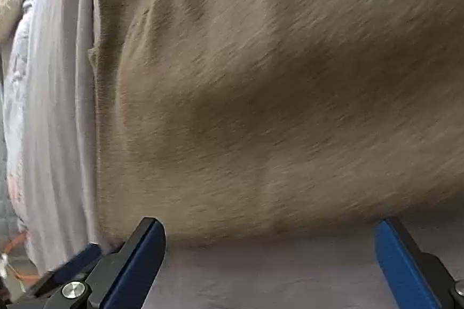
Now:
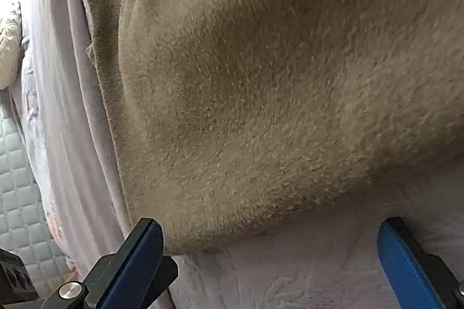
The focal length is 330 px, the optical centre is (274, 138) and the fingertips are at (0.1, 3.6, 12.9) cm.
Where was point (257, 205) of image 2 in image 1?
[200, 228]
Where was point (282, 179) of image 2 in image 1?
[220, 215]
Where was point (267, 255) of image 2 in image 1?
[201, 262]
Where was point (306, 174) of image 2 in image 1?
[235, 217]
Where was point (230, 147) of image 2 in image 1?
[190, 181]
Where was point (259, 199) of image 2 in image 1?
[202, 224]
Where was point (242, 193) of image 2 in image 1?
[192, 217]
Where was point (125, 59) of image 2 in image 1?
[123, 83]
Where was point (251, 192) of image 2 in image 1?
[198, 218]
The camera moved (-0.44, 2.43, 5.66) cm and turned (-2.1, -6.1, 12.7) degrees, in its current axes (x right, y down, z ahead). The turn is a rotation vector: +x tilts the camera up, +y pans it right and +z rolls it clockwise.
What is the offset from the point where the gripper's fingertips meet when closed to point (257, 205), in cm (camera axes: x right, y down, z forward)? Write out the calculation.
In image 1: (200, 228)
Lens distortion: too large to triangulate
Depth ≈ 13.8 cm
Right of the camera = (x - centre x) * depth / focal length = (257 - 274) * 13.8 / 330 = -0.7 cm
Down from the camera = (y - centre y) * depth / focal length = (205 - 138) * 13.8 / 330 = 2.8 cm
Offset = (right, down, depth) - fingertips = (-0.7, 2.8, 13.8) - (0.1, 3.6, 12.9) = (-0.8, -0.8, 0.9) cm
Would closing now pinch that exact spot? maybe
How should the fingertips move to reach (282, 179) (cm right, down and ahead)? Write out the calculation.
In image 1: (220, 215)
Lens distortion: too large to triangulate
Depth ≈ 12.7 cm
Right of the camera = (x - centre x) * depth / focal length = (282 - 274) * 12.7 / 330 = 0.3 cm
Down from the camera = (y - centre y) * depth / focal length = (179 - 138) * 12.7 / 330 = 1.6 cm
Offset = (right, down, depth) - fingertips = (0.3, 1.6, 12.7) - (0.1, 3.6, 12.9) = (0.2, -2.0, -0.2) cm
Would closing now pinch that exact spot? no
